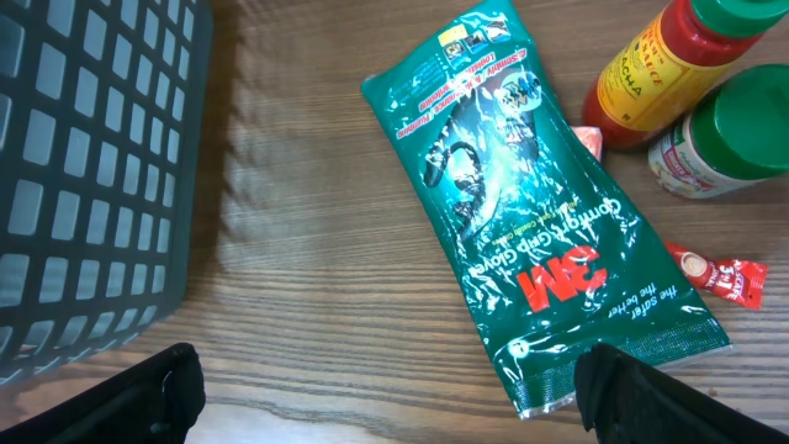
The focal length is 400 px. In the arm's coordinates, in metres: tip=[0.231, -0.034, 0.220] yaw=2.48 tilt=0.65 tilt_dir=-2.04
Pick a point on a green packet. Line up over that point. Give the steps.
Green packet: at (573, 284)
Going straight down, the gripper lands at: (434, 315)
Offset right in the picture ~ 0.097 m
Offset up in the picture ~ 0.025 m
Picture right, in the arm's axes = (cos(yaw), sin(yaw)) = (cos(2.48), sin(2.48)) = (-0.789, 0.614)
Picture up, in the arm's axes = (-sin(yaw), cos(yaw)) = (-0.614, -0.789)
Move = offset right * picture right + offset up * picture up = 0.097 * (-0.789, 0.614) + 0.025 * (-0.614, -0.789) = (-0.092, 0.040) m
Target = tip + move = (0.231, -0.034) + (-0.092, 0.040) = (0.139, 0.006) m
Distance to move = sqrt((-0.092)**2 + 0.040**2) = 0.100 m
Lined up before the move (within 0.02 m)? 0.100 >= 0.02, so no
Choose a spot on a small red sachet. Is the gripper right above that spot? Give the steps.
Small red sachet: at (730, 278)
Going straight down, the gripper lands at: (434, 315)
Offset right in the picture ~ 0.213 m
Offset up in the picture ~ 0.030 m
Picture right, in the arm's axes = (cos(yaw), sin(yaw)) = (cos(2.48), sin(2.48)) = (-0.789, 0.614)
Picture up, in the arm's axes = (-sin(yaw), cos(yaw)) = (-0.614, -0.789)
Move = offset right * picture right + offset up * picture up = 0.213 * (-0.789, 0.614) + 0.030 * (-0.614, -0.789) = (-0.186, 0.107) m
Target = tip + move = (0.231, -0.034) + (-0.186, 0.107) = (0.045, 0.073) m
Distance to move = sqrt((-0.186)**2 + 0.107**2) = 0.215 m
Lined up (within 0.02 m)? 0.215 >= 0.02, so no
